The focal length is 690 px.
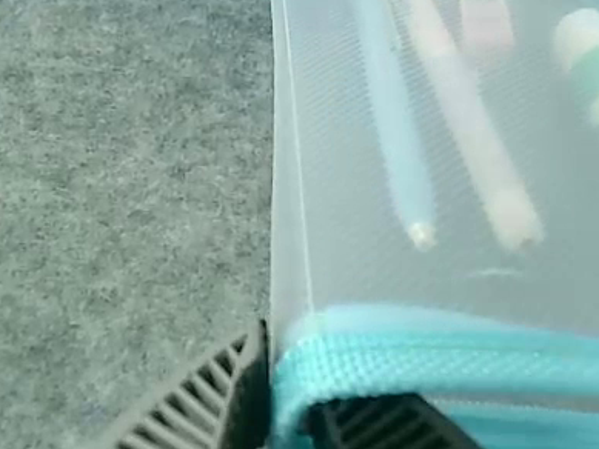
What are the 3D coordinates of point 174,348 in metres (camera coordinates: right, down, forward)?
(-0.036, 0.036, 0.204)

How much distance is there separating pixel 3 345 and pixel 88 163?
0.209ft

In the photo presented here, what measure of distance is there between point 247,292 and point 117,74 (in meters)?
0.10

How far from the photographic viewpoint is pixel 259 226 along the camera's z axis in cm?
22.2

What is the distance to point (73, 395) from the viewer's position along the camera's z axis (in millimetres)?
198

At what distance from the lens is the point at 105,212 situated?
0.739ft

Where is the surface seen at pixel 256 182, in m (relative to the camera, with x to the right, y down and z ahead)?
(-0.014, -0.014, 0.230)

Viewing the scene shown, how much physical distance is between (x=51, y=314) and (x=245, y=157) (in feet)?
0.25

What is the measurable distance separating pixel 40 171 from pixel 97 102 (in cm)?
3.1

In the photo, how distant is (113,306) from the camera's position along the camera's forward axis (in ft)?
0.69

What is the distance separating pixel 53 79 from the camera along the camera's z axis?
252 millimetres

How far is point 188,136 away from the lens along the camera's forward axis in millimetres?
239

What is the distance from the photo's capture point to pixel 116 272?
8.47 inches

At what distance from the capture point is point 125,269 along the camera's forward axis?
216 millimetres

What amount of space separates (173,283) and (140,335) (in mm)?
18

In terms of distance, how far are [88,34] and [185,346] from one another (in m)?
0.13

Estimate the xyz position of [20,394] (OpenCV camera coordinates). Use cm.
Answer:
(-7.8, 4.8, 19.9)

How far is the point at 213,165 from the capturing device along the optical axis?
23.3cm
